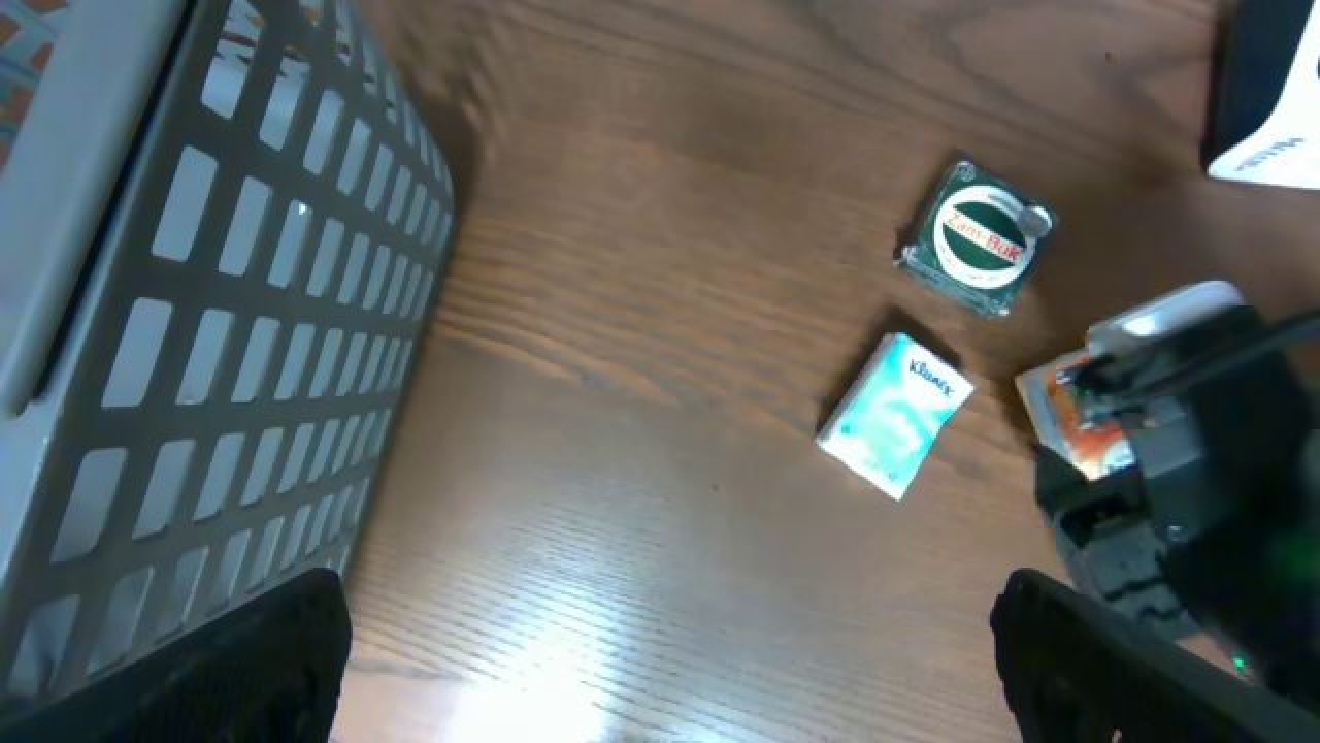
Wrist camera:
What's the span of the mint wipes pack along its longest direction?
=> Around 7.2cm.
Find the distance between the grey lattice-walled plastic basket and the camera.
=> Around 16.9cm.
Does the mint wipes pack surpass 10cm in width?
=> Nope.
what's the real distance the mint wipes pack at pixel <904, 399> to the grey lattice-walled plastic basket at pixel <227, 192>
=> Around 30.1cm.
